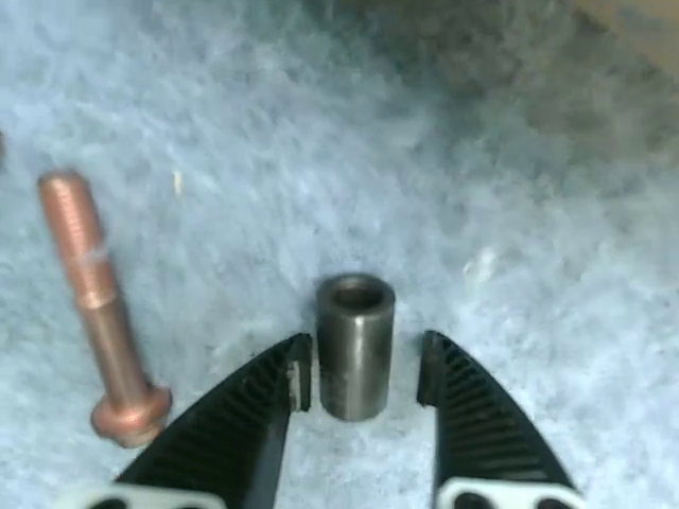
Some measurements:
the loose sleeve located at <354, 345> measured length (centimeters): 3.7
the loose sleeve located at <354, 345> range from camera (centimeters): 10.5
breadth of the loose sleeve located at <354, 345> (centimeters): 1.7
